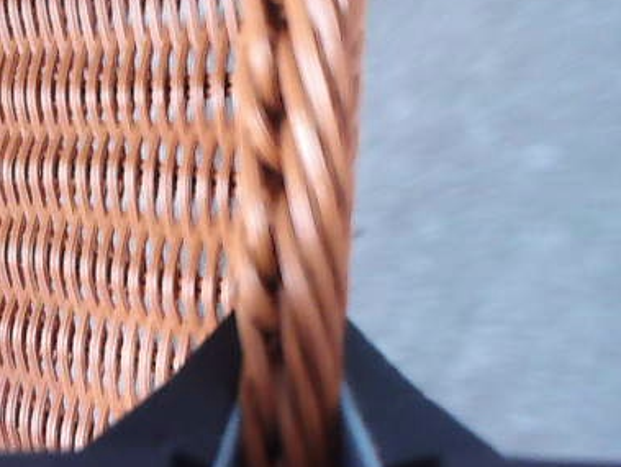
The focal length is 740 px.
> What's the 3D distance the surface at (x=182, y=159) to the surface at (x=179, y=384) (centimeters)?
11.0 centimeters
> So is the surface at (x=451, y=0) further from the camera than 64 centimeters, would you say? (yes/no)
no
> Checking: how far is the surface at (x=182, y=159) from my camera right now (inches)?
7.8 inches
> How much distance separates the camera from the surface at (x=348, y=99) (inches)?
3.8 inches
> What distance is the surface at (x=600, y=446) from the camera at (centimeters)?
29.6 centimeters
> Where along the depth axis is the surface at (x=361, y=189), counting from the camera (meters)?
0.327 meters
